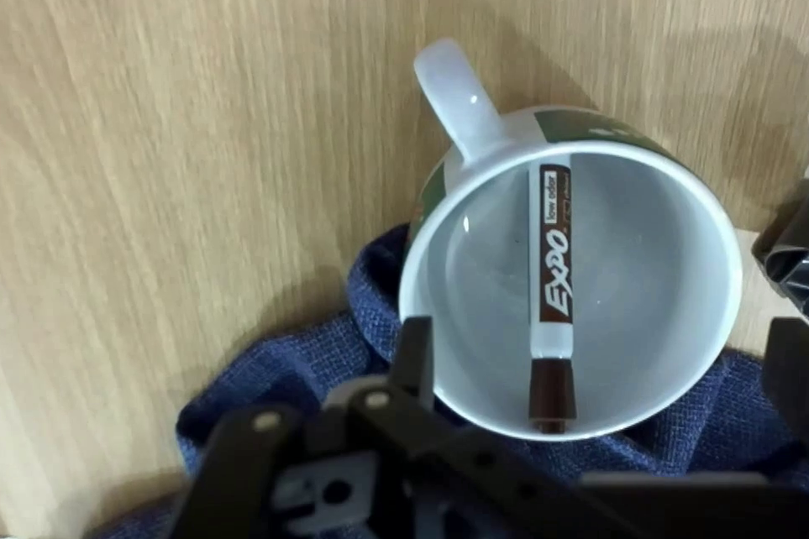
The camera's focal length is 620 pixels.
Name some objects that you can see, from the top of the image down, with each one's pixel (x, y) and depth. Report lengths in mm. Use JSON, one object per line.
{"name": "white mug", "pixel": [657, 272], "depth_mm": 252}
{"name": "brown Expo marker", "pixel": [552, 402], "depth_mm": 227}

